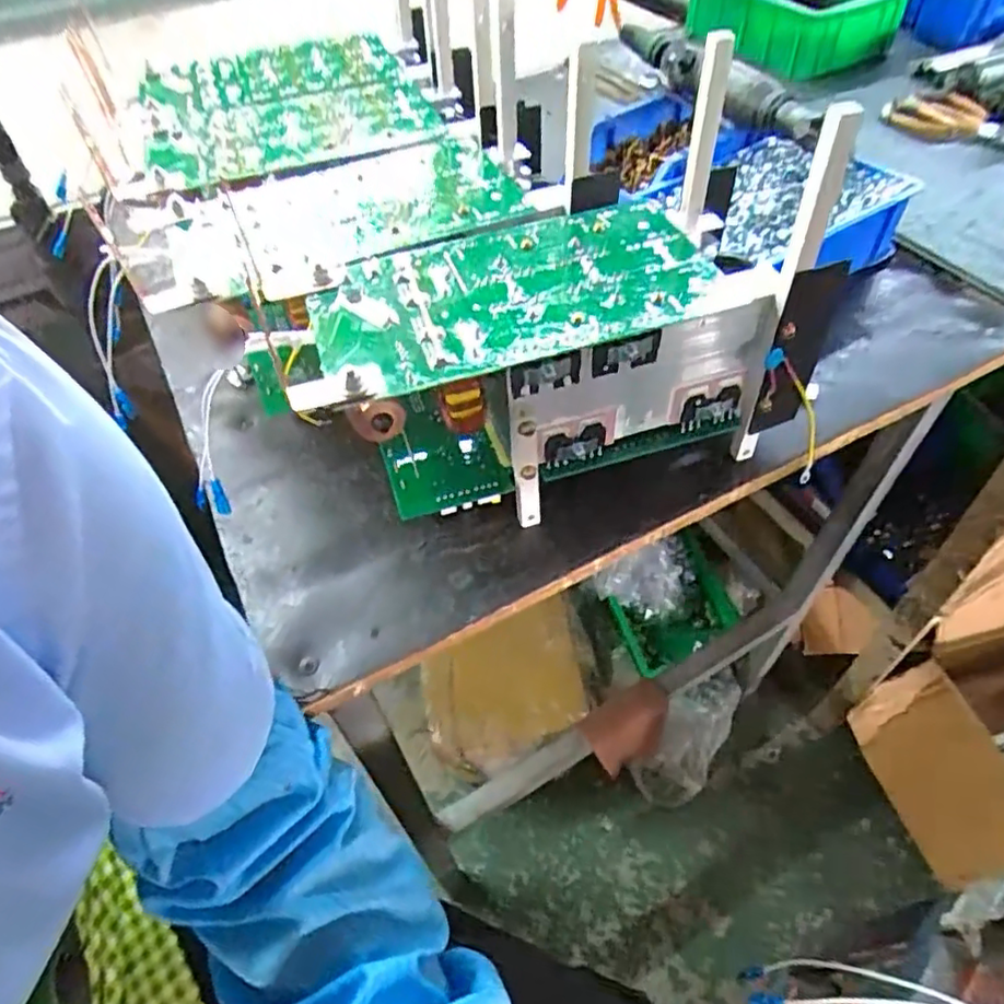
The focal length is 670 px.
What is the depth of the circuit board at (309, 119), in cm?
55.4
